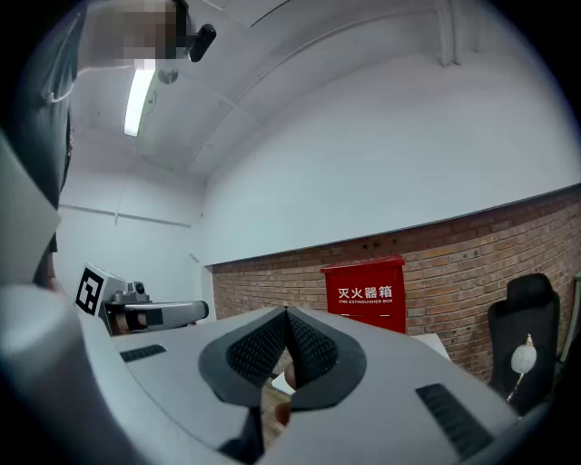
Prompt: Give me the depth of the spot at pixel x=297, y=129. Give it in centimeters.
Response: Roughly 118.9 centimeters.

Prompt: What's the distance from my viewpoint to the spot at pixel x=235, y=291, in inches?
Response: Roughly 65.9 inches.

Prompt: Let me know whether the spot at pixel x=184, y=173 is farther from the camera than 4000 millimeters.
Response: No.

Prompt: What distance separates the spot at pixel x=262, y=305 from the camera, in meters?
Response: Roughly 1.358 meters.

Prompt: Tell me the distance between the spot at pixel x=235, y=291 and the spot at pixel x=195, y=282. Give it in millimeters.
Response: Roughly 899 millimeters.

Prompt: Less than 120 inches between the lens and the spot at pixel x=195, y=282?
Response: Yes.

